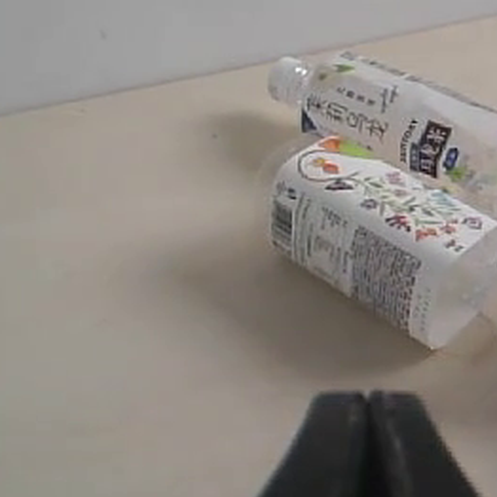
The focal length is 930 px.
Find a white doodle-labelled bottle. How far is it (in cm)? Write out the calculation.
Position in the image: (401, 245)
Endpoints: (385, 317), (459, 202)
Size in the image = √((459 − 385)² + (317 − 202)²) = 137 px
Real size ≈ 6.8 cm
Depth = focal length × real size / size in the image = 930 × 6.8 / 137 = 46.2 cm
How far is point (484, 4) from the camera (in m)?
0.769
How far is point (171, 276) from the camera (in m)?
0.505
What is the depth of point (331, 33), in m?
0.708
